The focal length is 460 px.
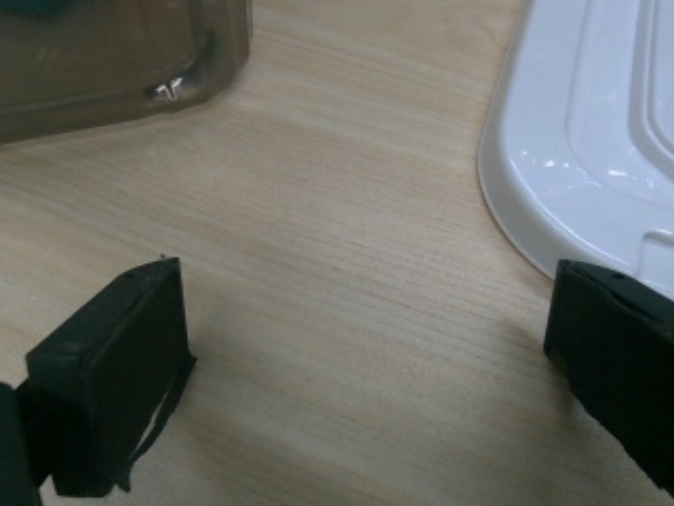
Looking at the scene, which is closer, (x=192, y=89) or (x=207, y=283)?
(x=207, y=283)

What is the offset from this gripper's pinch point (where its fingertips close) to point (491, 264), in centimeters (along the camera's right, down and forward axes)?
(3.2, -0.4, 0.2)

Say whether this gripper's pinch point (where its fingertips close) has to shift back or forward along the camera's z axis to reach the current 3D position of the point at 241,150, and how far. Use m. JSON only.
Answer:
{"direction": "forward", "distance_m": 0.018}

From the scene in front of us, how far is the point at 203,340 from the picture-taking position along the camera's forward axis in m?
0.105

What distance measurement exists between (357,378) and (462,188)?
0.059 meters

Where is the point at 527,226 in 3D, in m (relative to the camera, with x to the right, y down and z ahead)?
(0.046, -0.006, 0.112)

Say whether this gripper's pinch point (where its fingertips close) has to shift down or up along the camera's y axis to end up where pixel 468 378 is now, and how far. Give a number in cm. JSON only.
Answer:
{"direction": "down", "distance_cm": 2.1}

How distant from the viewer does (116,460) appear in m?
0.064

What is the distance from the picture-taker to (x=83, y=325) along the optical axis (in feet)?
0.209

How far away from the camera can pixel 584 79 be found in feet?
0.432

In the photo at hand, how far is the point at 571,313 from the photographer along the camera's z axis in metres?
0.080

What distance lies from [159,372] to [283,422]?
0.103 ft

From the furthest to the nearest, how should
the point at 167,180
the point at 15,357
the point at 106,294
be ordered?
the point at 167,180 > the point at 15,357 > the point at 106,294

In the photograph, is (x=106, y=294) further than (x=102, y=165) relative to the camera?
No

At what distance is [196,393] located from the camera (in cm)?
9.9

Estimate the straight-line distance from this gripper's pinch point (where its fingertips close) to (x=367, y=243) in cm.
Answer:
1.0

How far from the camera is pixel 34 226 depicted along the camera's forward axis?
0.118 meters

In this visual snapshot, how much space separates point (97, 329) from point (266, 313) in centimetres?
4.8

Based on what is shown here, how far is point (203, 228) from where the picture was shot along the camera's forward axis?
0.389 feet

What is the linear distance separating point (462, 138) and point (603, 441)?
84mm

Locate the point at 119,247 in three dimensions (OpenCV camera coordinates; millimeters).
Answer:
(-56, -1, 116)

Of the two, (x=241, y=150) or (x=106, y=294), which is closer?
(x=106, y=294)

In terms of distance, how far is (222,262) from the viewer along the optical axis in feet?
0.374

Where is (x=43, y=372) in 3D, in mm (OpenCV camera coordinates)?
(-37, 15, 57)

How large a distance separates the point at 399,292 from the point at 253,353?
0.122 feet

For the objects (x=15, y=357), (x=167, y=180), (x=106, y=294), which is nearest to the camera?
(x=106, y=294)
